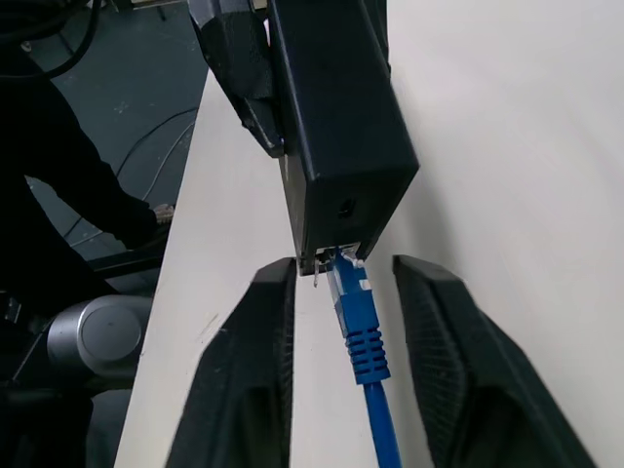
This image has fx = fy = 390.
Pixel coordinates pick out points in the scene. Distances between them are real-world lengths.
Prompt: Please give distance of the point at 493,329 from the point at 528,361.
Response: 0.7 cm

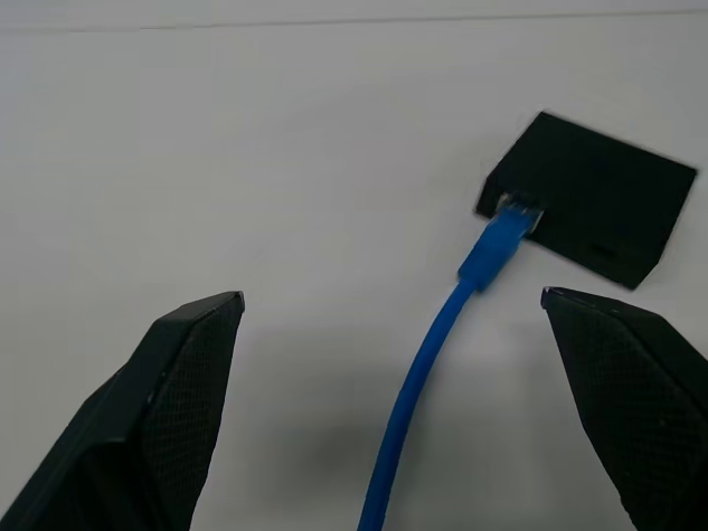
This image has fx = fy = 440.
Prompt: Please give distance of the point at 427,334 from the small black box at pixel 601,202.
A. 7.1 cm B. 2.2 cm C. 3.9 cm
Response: A. 7.1 cm

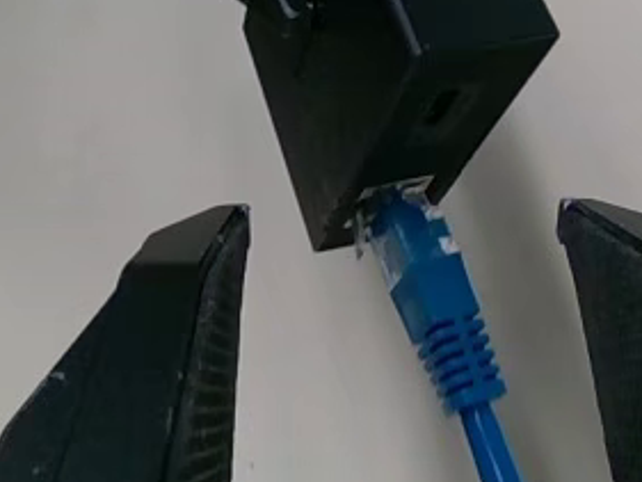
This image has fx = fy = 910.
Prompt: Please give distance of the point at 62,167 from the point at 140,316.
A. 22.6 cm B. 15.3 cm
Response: A. 22.6 cm

